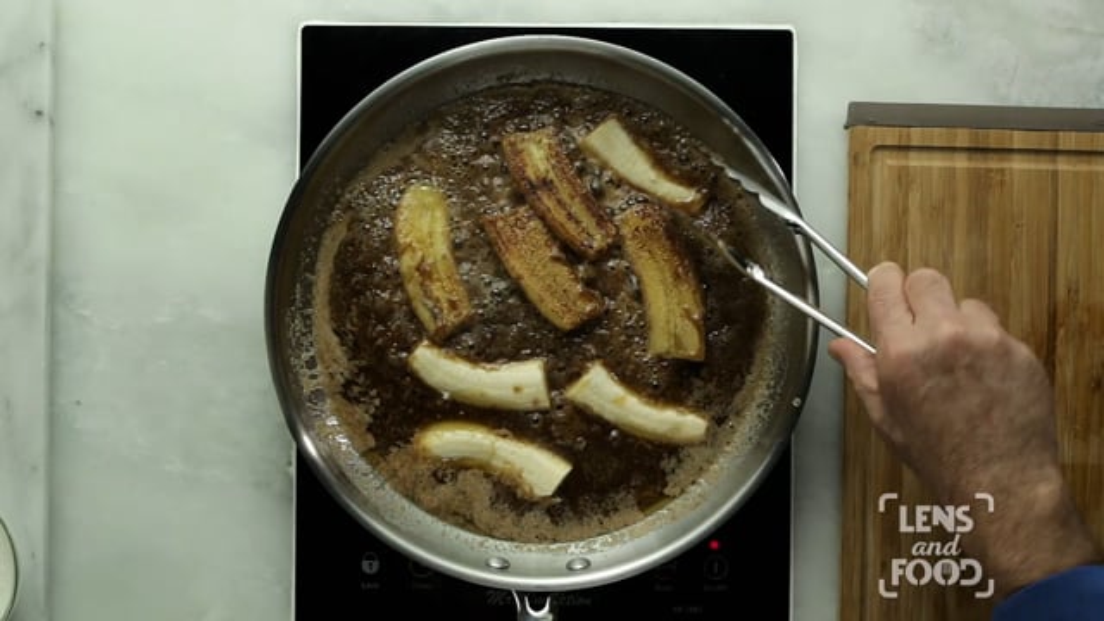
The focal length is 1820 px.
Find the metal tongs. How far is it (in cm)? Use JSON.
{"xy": [761, 273], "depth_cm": 98.7}
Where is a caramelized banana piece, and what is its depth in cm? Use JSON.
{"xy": [664, 283], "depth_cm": 99.8}
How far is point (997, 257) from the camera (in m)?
1.023
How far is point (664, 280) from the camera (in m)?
0.998
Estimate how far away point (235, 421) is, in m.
1.039
